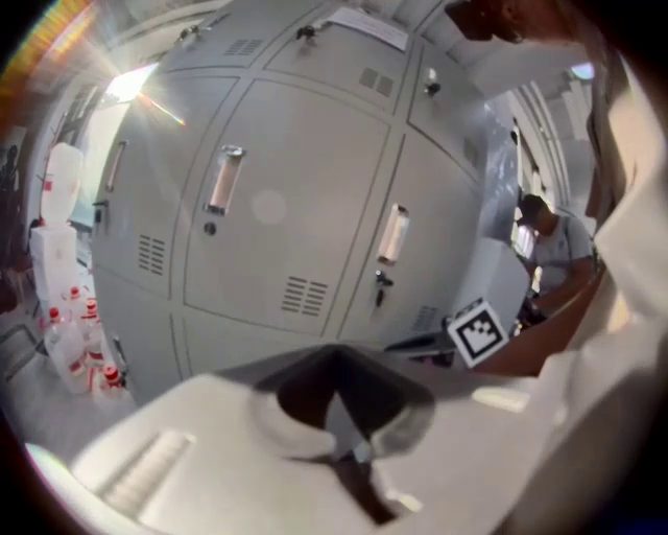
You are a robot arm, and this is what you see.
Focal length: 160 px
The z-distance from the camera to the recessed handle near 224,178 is 19 cm.
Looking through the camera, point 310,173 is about 22 cm away.
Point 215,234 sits 20 cm from the camera.
